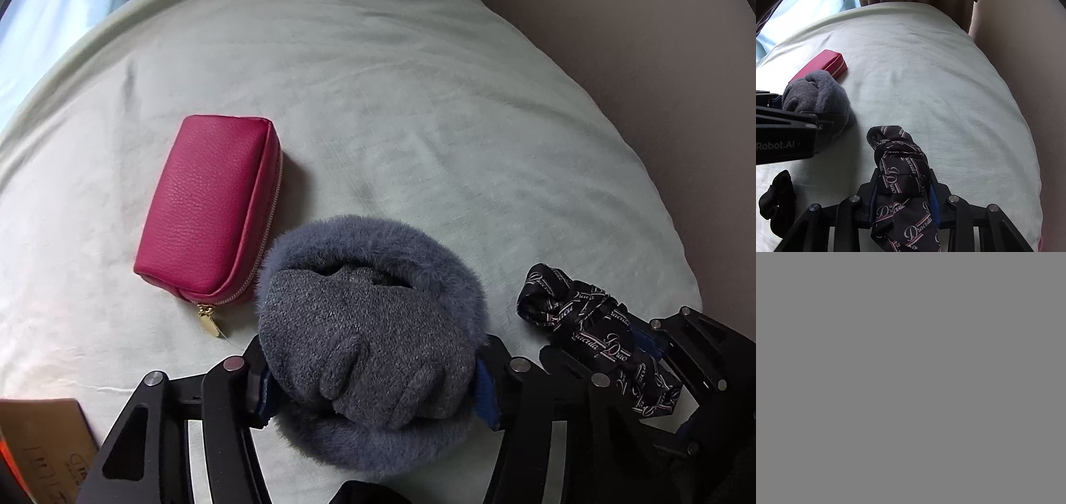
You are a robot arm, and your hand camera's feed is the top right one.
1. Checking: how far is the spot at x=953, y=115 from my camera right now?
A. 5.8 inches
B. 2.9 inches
A.
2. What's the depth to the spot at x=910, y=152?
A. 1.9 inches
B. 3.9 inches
B.
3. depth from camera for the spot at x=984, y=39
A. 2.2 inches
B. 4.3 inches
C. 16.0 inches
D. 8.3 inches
C.
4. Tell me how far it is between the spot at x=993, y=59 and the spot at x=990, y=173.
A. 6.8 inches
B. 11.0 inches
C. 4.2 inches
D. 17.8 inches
D.
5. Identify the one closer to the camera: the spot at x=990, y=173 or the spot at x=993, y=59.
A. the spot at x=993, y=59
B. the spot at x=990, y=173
B.
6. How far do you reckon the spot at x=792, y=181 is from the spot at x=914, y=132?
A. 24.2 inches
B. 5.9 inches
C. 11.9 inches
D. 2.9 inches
B.
